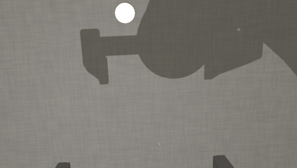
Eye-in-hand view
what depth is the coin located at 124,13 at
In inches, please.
Somewhere near 11.8 inches.

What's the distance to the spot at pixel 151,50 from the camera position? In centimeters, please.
Around 31.2 centimeters.

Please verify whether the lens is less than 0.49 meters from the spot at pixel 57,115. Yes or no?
Yes.

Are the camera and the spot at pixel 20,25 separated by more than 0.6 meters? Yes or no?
No.

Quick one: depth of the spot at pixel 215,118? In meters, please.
Its depth is about 0.337 meters.

